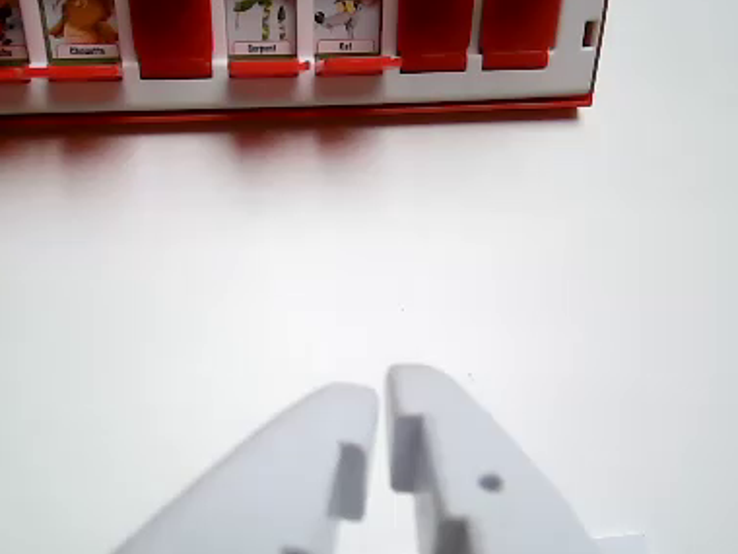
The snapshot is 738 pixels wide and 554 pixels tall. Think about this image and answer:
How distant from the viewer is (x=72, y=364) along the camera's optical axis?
0.689ft

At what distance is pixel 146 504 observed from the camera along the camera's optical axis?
0.194 metres

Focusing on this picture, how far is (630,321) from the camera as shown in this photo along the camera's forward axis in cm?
24.8

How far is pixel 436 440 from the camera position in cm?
8.6

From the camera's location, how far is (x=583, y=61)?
27.2cm

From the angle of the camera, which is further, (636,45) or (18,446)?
(636,45)

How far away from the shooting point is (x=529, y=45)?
26.5cm

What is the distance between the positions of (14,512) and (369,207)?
0.156 metres

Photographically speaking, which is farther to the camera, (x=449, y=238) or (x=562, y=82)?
(x=562, y=82)

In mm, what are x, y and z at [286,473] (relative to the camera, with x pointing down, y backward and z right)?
(23, -78, -10)

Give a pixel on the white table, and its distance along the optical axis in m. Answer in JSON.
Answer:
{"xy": [694, 304], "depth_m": 0.255}

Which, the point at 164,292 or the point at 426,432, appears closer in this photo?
the point at 426,432

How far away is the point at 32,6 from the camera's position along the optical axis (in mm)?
227

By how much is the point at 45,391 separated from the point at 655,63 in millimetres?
276

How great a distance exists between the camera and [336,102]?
10.20 inches

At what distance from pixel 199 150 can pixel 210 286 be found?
0.057 m

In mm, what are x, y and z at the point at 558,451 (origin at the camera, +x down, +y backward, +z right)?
(57, -222, 61)

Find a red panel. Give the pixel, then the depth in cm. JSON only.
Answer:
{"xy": [169, 22], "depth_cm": 23.6}

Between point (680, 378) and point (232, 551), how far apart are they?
0.213 metres
